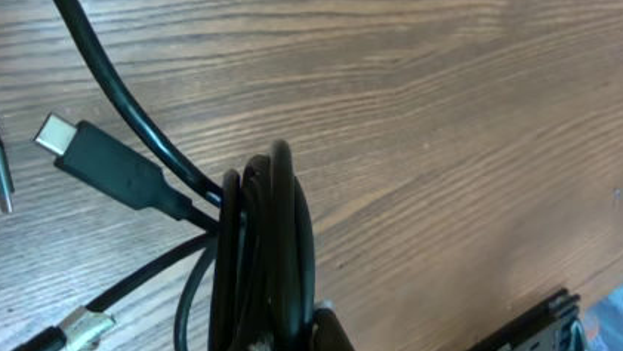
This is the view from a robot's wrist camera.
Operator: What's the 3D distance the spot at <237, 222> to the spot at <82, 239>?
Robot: 6.6 in
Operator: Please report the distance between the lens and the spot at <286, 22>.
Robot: 10.5 in
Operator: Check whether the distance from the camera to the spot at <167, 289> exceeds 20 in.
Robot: Nope
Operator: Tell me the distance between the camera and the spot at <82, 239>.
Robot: 9.5 in
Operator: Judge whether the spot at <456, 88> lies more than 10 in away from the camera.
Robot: Yep
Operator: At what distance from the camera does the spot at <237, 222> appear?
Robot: 4.3 in
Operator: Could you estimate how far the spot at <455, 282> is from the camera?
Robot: 16.9 in
